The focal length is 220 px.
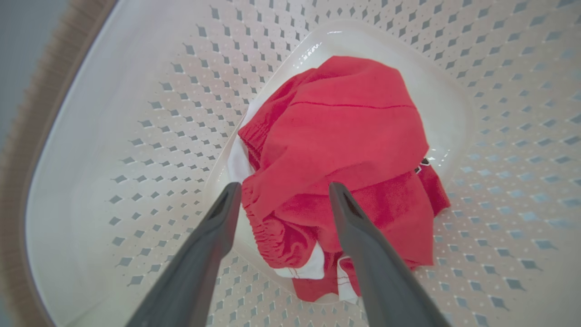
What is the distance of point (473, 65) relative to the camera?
0.16 meters

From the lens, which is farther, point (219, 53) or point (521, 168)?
point (219, 53)

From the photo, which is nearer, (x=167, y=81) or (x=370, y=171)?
(x=370, y=171)

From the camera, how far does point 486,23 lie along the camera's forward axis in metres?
0.14

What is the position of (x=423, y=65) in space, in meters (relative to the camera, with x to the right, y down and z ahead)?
(0.122, -0.099, 0.198)

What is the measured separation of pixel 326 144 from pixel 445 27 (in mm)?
134

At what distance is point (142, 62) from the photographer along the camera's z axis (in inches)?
5.09

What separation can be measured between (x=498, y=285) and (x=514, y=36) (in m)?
0.15

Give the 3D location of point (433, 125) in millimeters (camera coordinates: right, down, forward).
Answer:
(147, -49, 223)

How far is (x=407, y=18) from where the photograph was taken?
0.17 metres

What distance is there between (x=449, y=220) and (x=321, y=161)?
0.12 metres

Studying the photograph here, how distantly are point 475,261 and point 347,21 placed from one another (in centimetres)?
22.1

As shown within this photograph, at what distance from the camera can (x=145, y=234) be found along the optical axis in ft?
0.56

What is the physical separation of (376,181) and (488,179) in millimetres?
92

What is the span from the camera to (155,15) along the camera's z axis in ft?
0.39

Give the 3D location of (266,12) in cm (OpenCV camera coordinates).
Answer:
(-2.1, -13.7, 18.5)

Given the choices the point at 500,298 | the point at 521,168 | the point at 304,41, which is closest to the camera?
the point at 500,298

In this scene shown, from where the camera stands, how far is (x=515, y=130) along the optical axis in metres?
0.14

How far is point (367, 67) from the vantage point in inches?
5.86

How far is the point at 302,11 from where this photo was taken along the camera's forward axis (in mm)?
202

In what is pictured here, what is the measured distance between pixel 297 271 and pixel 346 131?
4.12 inches

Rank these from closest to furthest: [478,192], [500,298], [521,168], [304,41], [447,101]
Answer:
[500,298] → [521,168] → [478,192] → [447,101] → [304,41]

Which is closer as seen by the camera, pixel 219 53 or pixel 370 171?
pixel 370 171
